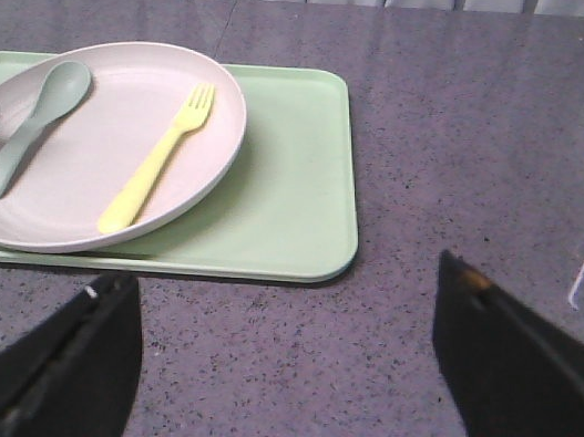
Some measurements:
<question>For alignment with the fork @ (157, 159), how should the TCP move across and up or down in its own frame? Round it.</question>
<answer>10 centimeters to the left; 8 centimeters down</answer>
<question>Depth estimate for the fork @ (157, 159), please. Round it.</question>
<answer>43 centimeters</answer>
